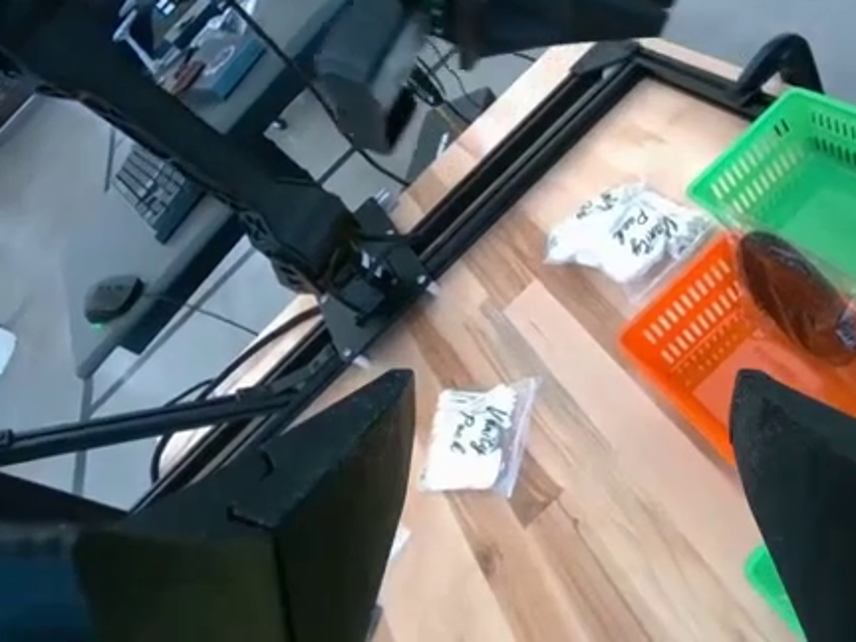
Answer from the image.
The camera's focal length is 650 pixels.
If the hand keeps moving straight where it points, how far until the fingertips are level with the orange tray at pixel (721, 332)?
31.8cm.
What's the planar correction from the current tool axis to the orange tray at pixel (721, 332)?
Right 13.7cm; down 13.5cm.
